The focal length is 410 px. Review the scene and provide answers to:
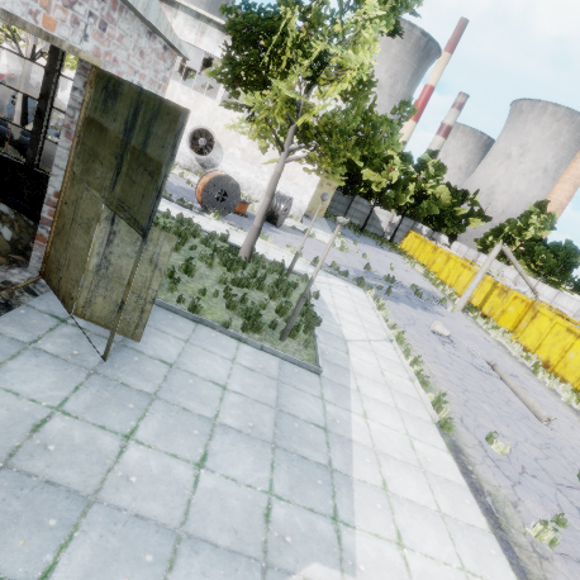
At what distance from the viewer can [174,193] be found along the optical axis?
21185 millimetres

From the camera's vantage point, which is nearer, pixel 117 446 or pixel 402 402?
pixel 117 446

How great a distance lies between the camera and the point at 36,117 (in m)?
9.74

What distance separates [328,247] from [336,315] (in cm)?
509

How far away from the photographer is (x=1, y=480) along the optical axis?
3.88 m

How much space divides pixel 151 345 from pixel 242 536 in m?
3.86

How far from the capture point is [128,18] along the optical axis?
22.5 feet

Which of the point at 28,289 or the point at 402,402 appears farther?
the point at 402,402

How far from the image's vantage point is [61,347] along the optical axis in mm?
6118

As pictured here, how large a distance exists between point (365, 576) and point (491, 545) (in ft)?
9.51

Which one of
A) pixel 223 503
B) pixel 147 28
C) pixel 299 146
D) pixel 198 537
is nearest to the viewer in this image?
pixel 198 537

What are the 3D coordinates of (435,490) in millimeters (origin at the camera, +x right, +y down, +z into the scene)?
(2540, 3547, 7147)

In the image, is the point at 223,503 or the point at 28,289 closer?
the point at 223,503

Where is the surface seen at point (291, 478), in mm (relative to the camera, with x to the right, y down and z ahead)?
(16, 2742, 5805)

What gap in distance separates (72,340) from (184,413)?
2240mm

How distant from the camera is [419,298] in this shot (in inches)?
959

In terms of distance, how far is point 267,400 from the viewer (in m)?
7.36

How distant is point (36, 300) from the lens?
22.8ft

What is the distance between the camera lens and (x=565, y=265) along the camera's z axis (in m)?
40.4

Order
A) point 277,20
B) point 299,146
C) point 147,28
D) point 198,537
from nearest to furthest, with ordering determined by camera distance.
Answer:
1. point 198,537
2. point 147,28
3. point 277,20
4. point 299,146

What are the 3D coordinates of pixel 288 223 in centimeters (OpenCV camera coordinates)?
(-21, -474, 2932)

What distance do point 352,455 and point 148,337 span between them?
427cm

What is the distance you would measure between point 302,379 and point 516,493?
4.91 metres
